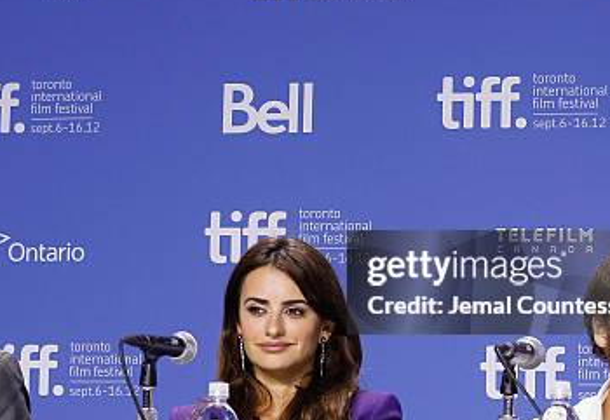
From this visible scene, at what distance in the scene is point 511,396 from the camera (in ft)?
20.7

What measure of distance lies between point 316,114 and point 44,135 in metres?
0.87

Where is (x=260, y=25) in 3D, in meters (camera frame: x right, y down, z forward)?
(-0.13, -0.55, 9.63)

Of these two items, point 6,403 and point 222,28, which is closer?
point 6,403

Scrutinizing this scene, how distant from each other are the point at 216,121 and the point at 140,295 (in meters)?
0.56

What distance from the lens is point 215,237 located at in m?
9.52

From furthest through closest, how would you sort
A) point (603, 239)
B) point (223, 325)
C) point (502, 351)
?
point (603, 239), point (223, 325), point (502, 351)

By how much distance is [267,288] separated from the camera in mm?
7519

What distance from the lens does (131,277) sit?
9606mm

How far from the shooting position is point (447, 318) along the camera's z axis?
30.5ft

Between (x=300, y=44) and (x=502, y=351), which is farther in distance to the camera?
(x=300, y=44)

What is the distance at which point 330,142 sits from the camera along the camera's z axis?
9.48 meters

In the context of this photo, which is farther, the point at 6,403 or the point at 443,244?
the point at 443,244

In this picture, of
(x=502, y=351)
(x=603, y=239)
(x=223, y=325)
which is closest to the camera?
(x=502, y=351)

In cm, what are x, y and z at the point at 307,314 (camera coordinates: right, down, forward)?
(1, 24, 746)

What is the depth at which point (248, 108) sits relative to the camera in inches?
378

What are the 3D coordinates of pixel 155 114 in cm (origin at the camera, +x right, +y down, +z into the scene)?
(-44, -29, 971)

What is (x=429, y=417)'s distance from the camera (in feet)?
30.3

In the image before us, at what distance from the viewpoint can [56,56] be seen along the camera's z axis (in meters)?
9.78

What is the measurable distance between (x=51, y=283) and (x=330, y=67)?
1059mm

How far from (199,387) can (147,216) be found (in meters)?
0.65

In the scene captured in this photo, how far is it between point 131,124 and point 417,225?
3.21 feet

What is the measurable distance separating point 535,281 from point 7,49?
5.97ft
